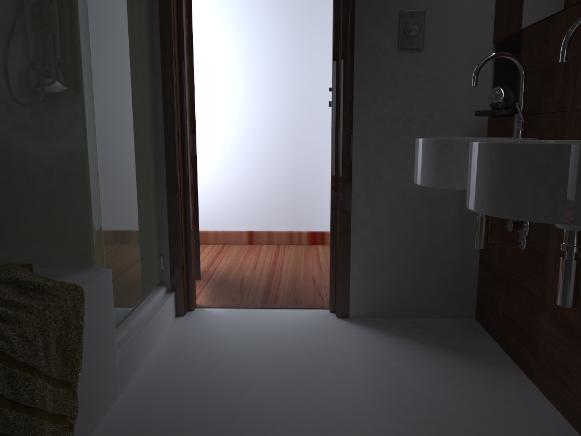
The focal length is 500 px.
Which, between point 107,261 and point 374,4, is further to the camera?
point 374,4

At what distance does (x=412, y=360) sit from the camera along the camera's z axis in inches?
78.2

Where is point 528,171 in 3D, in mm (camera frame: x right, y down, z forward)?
(503, -99, 1064)

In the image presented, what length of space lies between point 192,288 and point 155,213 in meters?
0.44

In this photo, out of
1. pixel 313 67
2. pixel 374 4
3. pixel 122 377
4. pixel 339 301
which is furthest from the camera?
pixel 313 67

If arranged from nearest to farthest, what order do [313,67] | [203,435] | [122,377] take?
1. [203,435]
2. [122,377]
3. [313,67]

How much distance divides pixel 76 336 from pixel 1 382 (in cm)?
32

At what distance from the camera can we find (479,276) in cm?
237

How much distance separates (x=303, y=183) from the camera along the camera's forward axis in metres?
3.93

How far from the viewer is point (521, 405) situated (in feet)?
5.46

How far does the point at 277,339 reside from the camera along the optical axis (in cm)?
219

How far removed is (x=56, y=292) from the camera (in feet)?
4.28

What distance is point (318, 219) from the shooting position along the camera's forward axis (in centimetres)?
397

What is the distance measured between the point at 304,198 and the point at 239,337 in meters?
1.89

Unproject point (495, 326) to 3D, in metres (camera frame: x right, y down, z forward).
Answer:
(0.88, 0.47, 2.16)

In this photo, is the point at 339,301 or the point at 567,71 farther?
the point at 339,301

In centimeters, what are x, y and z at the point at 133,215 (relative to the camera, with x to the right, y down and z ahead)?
(-63, -1, 203)

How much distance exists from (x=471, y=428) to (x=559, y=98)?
42.4 inches

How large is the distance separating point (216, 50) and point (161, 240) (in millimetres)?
1936

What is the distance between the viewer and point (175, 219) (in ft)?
7.82

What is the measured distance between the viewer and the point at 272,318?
243 centimetres

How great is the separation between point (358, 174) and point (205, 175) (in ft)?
6.22
